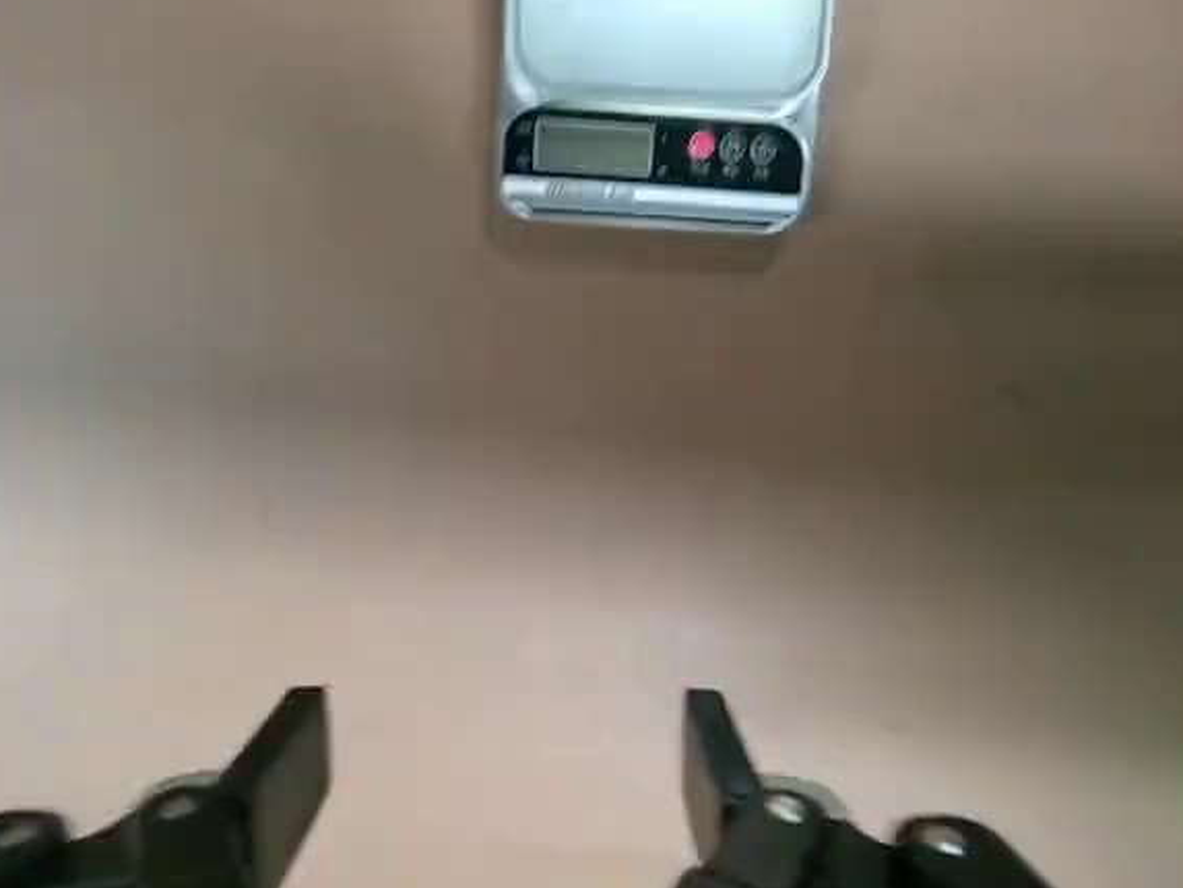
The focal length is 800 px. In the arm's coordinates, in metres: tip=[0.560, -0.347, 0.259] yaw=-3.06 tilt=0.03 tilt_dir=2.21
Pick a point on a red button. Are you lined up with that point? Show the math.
Red button: pixel (702, 145)
Going straight down, the gripper lands at: (537, 477)
Gap right in the image ~ 0.080 m
Gap up in the image ~ 0.160 m
Image right, in the arm's axes = (cos(yaw), sin(yaw)) = (cos(-3.06), sin(-3.06)) = (-0.997, -0.082)
Image up, in the arm's axes = (-sin(yaw), cos(yaw)) = (0.082, -0.997)
Move = gap right * image right + gap up * image up = 0.080 * (-0.997, -0.082) + 0.160 * (0.082, -0.997) = (-0.067, -0.166) m
Goal = tip + move = (0.560, -0.347) + (-0.067, -0.166) = (0.493, -0.513) m
Distance to move = sqrt((-0.067)**2 + (-0.166)**2) = 0.179 m
Lined up (within 0.02 m)? 0.179 >= 0.02, so no
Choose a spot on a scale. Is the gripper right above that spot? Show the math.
Scale: pixel (665, 69)
Going straight down, the gripper lands at: (537, 477)
Gap right in the image ~ 0.061 m
Gap up in the image ~ 0.190 m
Image right, in the arm's axes = (cos(yaw), sin(yaw)) = (cos(-3.06), sin(-3.06)) = (-0.997, -0.082)
Image up, in the arm's axes = (-sin(yaw), cos(yaw)) = (0.082, -0.997)
Move = gap right * image right + gap up * image up = 0.061 * (-0.997, -0.082) + 0.190 * (0.082, -0.997) = (-0.045, -0.194) m
Goal = tip + move = (0.560, -0.347) + (-0.045, -0.194) = (0.515, -0.541) m
Distance to move = sqrt((-0.045)**2 + (-0.194)**2) = 0.199 m
Lined up (within 0.02 m)? 0.199 >= 0.02, so no
